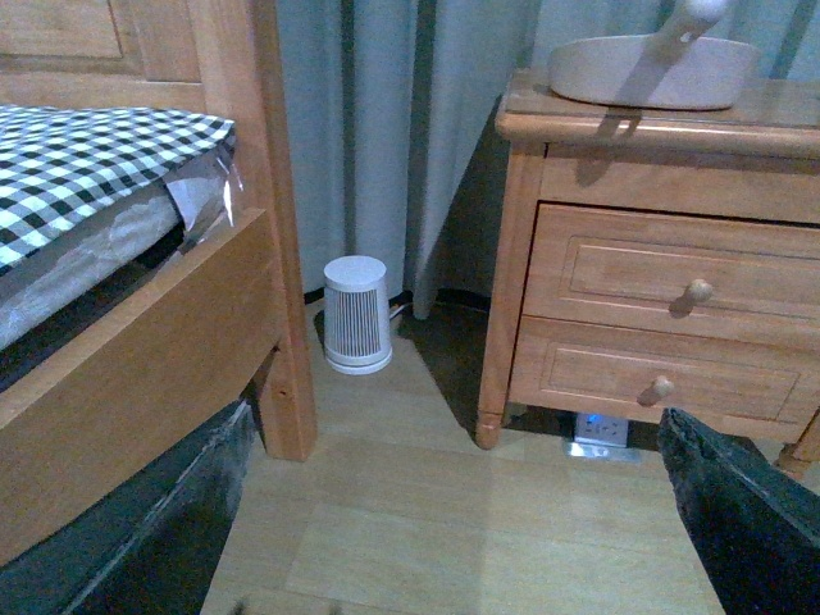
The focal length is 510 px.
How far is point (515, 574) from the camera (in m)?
0.62
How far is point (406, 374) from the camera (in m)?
0.94
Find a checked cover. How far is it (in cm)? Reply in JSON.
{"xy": [77, 160], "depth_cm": 34.0}
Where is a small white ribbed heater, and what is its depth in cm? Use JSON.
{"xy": [355, 315], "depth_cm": 88.8}
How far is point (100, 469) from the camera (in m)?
0.32
